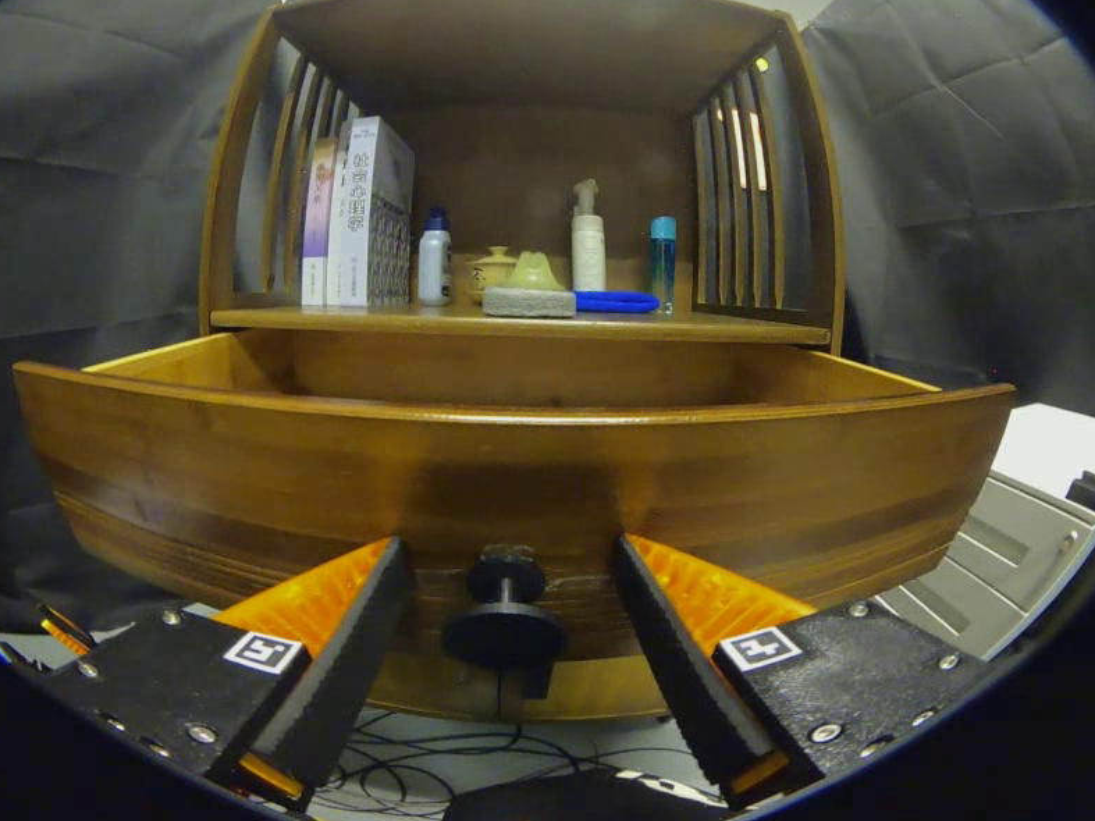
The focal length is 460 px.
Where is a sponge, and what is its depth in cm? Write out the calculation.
Pixel: (512, 301)
Edge pixels: (483, 300), (575, 302)
Size in the image = sqrt((575 - 483)^2 + (302 - 300)^2) = 92 px
True size: about 7.0 cm
Distance from the camera = focal length * true size / size in the image = 460 * 7.0 / 92 = 35.0 cm
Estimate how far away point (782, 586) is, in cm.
15.2
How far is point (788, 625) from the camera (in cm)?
6.6
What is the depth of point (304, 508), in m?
0.144
